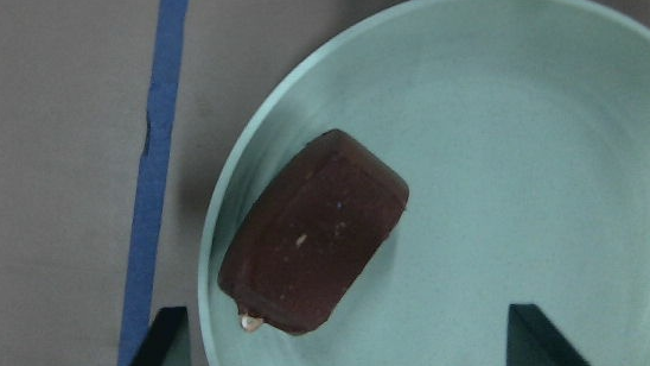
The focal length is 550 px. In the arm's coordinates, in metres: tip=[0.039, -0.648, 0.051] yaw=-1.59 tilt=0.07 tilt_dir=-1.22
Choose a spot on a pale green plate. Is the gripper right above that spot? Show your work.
Pale green plate: at (521, 106)
Spot straight below the gripper: (341, 312)
Error right in the image ≈ 0.072 m
Error up in the image ≈ 0.059 m
Image right, in the arm's axes = (cos(yaw), sin(yaw)) = (cos(-1.59), sin(-1.59)) = (-0.019, -1.000)
Image up, in the arm's axes = (-sin(yaw), cos(yaw)) = (1.000, -0.019)
Move = error right × image right + error up × image up = 0.072 × (-0.019, -1.000) + 0.059 × (1.000, -0.019) = (0.058, -0.073) m
Target = tip + move = (0.039, -0.648) + (0.058, -0.073) = (0.097, -0.721) m
Distance to move = √(0.058² + (-0.073)²) = 0.093 m
Lined up (within 0.02 m)? 0.093 ≥ 0.02, so no
